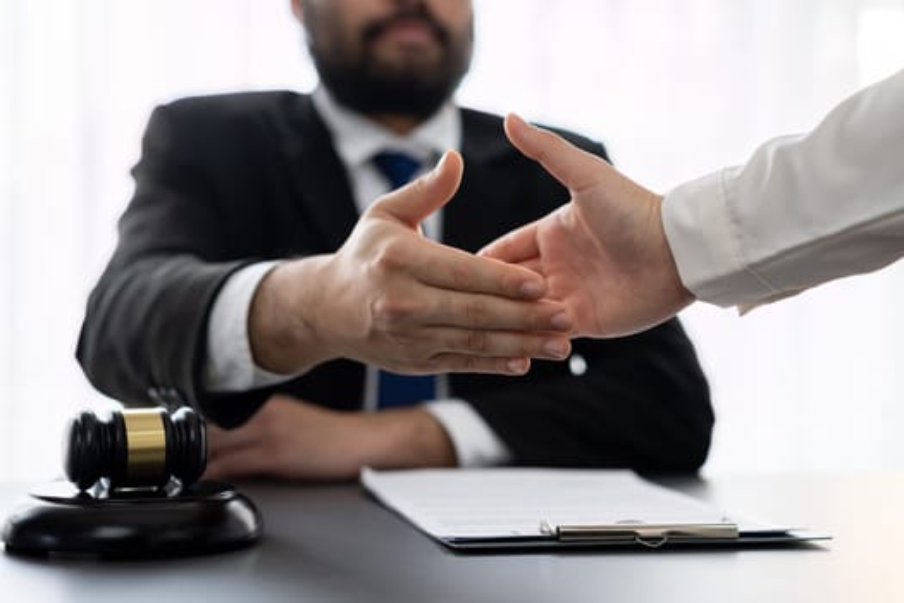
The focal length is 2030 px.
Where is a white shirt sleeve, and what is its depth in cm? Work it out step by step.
Position in the image: (235, 336)
Edge pixels: (231, 390), (241, 269)
Apparent size = √((241 - 231)² + (390 - 269)²) = 121 px
Actual size ≈ 9.2 cm
Depth = focal length · actual size / apparent size = 2030 · 9.2 / 121 = 154.3 cm
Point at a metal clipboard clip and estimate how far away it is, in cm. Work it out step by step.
Position in the image: (641, 533)
Edge pixels: (543, 533), (737, 533)
Apparent size = 737 - 543 = 194 px
Actual size ≈ 11.4 cm
Depth = focal length · actual size / apparent size = 2030 · 11.4 / 194 = 119.3 cm
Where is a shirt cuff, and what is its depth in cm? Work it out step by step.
Position in the image: (712, 242)
Edge pixels: (689, 183), (736, 304)
Apparent size = √((736 - 689)² + (304 - 183)²) = 130 px
Actual size ≈ 8.2 cm
Depth = focal length · actual size / apparent size = 2030 · 8.2 / 130 = 128.0 cm
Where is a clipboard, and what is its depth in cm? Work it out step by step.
Position in the image: (562, 510)
Edge pixels: (362, 483), (827, 534)
Apparent size = √((827 - 362)² + (534 - 483)²) = 468 px
Actual size ≈ 30.1 cm
Depth = focal length · actual size / apparent size = 2030 · 30.1 / 468 = 130.6 cm
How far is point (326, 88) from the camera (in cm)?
211.5
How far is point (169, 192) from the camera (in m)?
1.944
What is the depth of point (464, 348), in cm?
130.7
